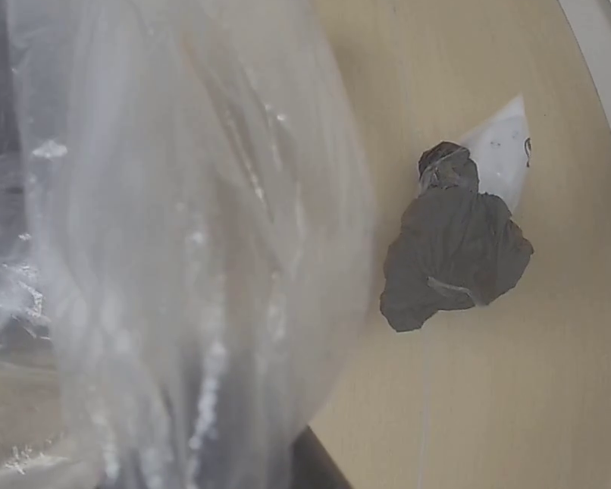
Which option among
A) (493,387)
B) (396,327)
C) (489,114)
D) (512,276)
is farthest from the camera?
(489,114)

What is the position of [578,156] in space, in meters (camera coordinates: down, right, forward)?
(-0.083, 0.314, 0.408)

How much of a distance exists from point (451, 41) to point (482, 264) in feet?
1.026

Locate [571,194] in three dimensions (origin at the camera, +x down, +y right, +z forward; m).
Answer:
(-0.041, 0.290, 0.396)

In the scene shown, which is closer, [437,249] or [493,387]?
[437,249]

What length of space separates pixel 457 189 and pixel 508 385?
0.622ft

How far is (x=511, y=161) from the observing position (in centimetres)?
30.9

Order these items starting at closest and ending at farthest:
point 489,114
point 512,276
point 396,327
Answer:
1. point 512,276
2. point 396,327
3. point 489,114

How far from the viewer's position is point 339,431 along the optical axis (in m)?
0.329

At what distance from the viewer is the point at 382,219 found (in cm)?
37.1

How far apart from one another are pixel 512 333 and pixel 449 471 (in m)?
0.131

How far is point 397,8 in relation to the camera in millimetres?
436

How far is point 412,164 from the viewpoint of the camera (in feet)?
1.272

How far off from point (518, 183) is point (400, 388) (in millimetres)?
194

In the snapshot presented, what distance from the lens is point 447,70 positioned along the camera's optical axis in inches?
16.50

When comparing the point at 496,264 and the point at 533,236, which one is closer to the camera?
the point at 496,264

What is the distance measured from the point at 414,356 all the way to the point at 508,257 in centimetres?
13.7

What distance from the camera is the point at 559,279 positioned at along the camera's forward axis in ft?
1.227

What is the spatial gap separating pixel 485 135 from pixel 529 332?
186mm

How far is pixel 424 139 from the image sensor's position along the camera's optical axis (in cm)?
39.5

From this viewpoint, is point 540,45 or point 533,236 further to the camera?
point 540,45

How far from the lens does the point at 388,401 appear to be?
0.337m

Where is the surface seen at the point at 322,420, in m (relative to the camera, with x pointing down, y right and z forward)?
(0.147, 0.018, 0.330)
